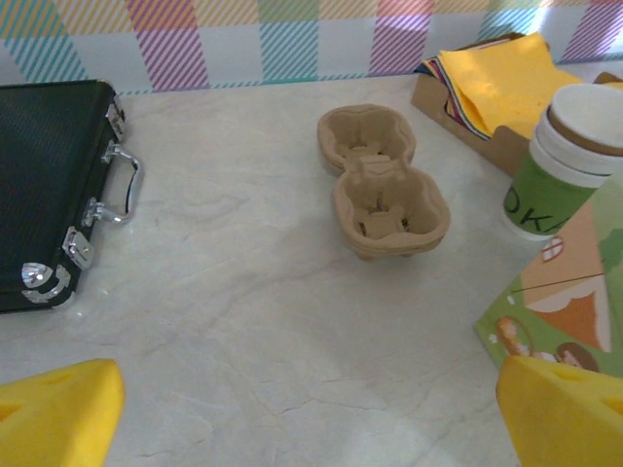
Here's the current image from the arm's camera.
measured depth of the surface at column 458, row 327 (cm): 35.5
the surface at column 171, row 108 distance from viewpoint (cm): 55.5
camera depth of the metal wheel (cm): can't see any metal wheel
the brown moulded-pulp two-cup carrier distance to camera (cm): 40.3
